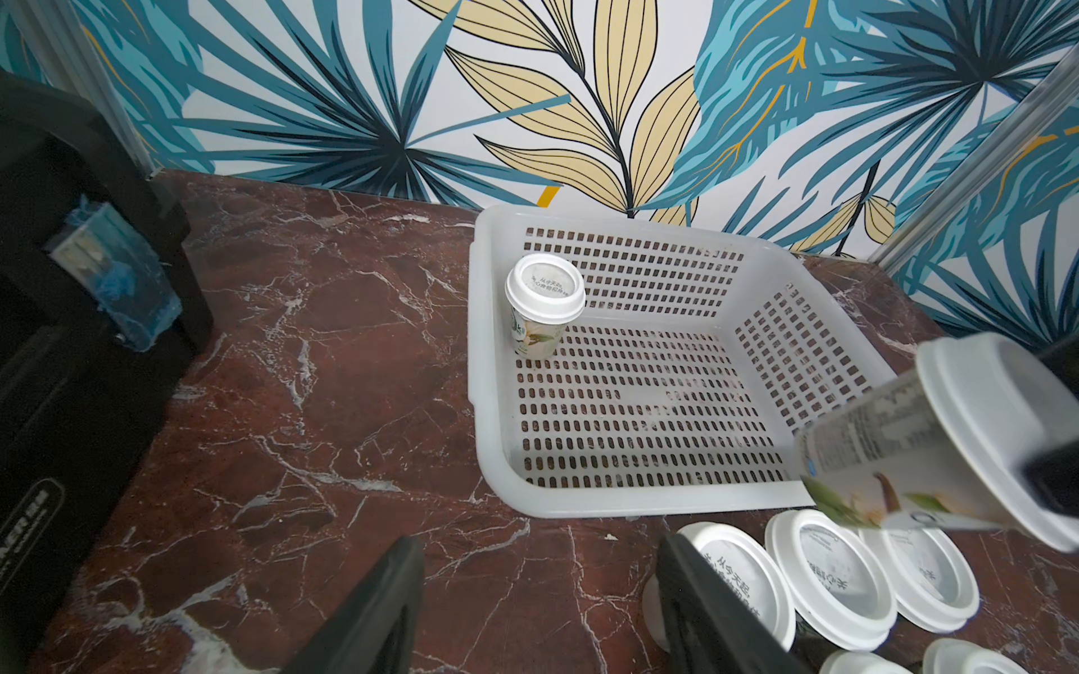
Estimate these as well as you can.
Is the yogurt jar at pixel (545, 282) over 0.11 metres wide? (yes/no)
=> No
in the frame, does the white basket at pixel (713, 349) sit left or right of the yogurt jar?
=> right
